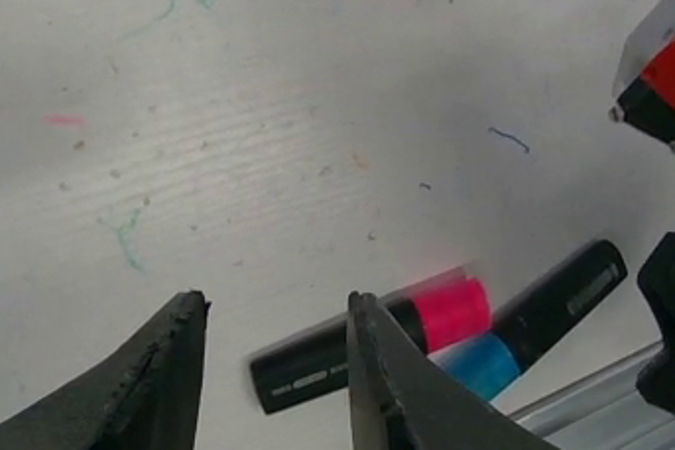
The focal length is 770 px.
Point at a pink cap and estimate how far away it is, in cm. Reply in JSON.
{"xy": [455, 311], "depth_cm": 32.5}
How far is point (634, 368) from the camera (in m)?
0.39
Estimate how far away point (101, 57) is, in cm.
26.4
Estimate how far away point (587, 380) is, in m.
0.39
